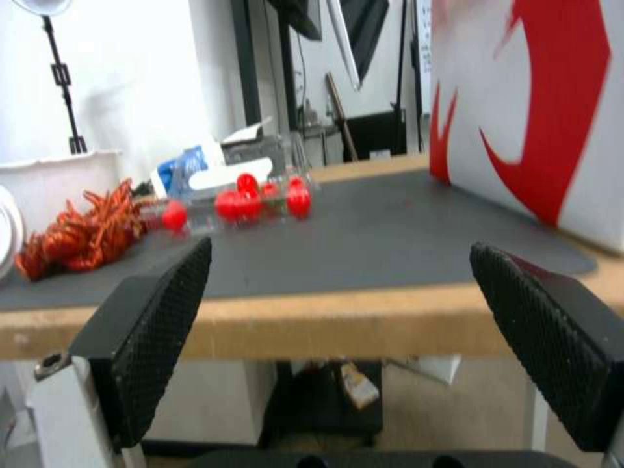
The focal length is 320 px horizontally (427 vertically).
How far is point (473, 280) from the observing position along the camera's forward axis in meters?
0.199

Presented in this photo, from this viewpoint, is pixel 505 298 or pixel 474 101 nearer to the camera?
pixel 505 298

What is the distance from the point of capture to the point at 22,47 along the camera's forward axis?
92.2 cm

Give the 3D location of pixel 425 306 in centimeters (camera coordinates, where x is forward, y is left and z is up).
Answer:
(17.9, -6.5, -3.1)

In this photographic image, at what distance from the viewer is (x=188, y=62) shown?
82.2 cm

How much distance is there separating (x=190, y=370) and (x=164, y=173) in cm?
72.2

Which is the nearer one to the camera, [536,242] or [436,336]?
[436,336]

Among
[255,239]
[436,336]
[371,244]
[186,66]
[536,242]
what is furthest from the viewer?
[186,66]

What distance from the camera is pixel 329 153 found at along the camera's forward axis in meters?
2.336

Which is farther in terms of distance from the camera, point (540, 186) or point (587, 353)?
point (540, 186)

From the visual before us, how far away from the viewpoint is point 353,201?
0.418 meters

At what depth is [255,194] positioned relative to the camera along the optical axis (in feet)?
1.221

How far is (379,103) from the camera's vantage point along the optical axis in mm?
2610

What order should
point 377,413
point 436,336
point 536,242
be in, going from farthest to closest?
point 377,413
point 536,242
point 436,336

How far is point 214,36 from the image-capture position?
2.926 ft

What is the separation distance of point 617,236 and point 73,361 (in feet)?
0.848

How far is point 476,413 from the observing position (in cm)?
115.7

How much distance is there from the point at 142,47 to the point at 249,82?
0.942ft

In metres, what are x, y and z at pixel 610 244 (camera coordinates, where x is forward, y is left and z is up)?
(0.187, -0.179, -0.005)

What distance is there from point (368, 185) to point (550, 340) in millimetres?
418

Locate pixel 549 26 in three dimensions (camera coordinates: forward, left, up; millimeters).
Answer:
(204, -156, 102)

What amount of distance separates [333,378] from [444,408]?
1.426ft

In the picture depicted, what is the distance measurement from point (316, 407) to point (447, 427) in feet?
1.546
